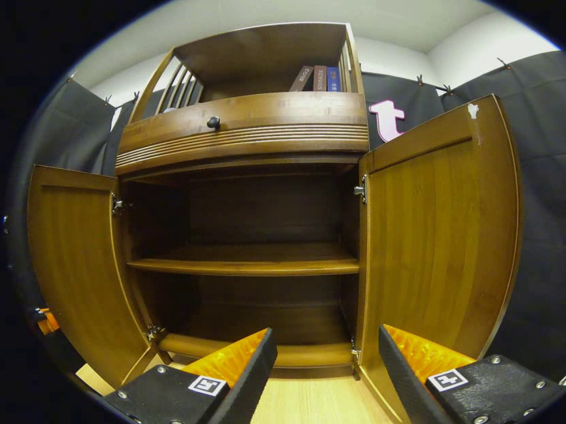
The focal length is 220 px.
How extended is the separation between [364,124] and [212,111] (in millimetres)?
317

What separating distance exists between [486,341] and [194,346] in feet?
2.18

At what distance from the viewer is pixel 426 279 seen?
184mm

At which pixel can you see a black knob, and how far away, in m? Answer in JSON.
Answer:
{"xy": [213, 122], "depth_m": 0.383}

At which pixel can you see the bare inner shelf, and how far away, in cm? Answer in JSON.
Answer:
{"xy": [246, 265], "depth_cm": 45.5}

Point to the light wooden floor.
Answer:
(315, 420)

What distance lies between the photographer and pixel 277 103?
1.296ft

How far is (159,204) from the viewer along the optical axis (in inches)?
24.83

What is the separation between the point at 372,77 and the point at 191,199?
124.9 centimetres

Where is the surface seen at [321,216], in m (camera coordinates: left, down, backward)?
(-0.142, 0.020, -0.795)

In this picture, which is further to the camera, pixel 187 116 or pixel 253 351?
pixel 187 116

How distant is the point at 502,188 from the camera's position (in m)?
0.09

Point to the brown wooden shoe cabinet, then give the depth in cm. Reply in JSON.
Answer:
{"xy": [246, 131], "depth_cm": 39.8}

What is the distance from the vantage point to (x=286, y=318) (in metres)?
0.69

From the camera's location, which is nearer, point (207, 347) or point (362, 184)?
point (362, 184)

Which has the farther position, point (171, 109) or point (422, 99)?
point (422, 99)

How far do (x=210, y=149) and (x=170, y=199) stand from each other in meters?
0.40

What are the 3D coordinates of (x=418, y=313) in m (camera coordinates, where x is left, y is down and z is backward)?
(-0.152, 0.133, -0.190)

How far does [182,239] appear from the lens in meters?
0.76

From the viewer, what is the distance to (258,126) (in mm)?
396

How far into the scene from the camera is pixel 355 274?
47.4cm
